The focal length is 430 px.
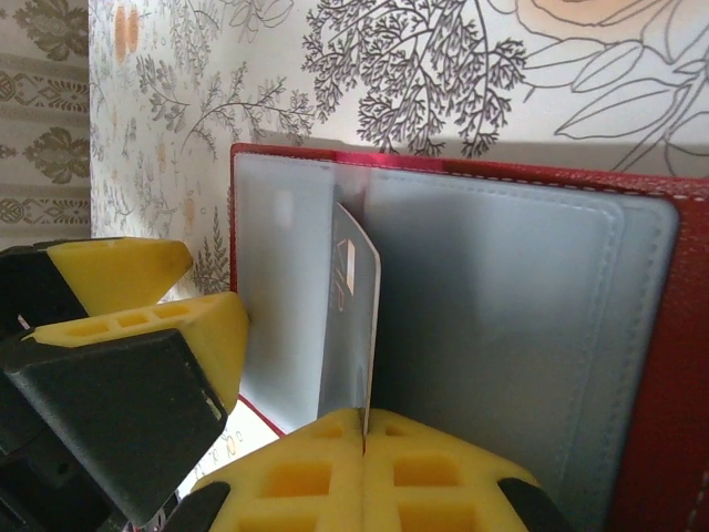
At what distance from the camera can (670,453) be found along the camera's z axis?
0.212ft

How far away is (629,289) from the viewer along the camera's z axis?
6.7 cm

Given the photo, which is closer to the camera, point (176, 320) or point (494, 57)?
point (494, 57)

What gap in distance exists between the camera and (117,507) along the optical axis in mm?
117

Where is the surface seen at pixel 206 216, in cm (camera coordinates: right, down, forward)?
(-7.4, -2.4, 21.2)

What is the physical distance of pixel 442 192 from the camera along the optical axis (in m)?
0.09

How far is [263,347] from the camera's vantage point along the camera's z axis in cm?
16.4

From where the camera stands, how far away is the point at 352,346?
0.341 ft

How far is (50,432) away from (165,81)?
8.16 inches

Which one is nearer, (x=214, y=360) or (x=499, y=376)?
(x=499, y=376)

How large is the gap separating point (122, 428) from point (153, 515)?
31mm

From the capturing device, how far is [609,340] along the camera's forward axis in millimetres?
70

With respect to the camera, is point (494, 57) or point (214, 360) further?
point (214, 360)

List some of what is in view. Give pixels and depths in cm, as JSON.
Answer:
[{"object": "open card holder", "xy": [499, 310], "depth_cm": 8.5}, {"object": "single credit card", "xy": [352, 321], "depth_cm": 10.4}]

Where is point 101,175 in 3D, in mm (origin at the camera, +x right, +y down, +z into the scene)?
(-255, -90, 427)

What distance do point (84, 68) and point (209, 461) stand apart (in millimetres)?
486

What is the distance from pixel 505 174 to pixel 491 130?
1.0 cm

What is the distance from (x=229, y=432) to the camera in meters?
0.21
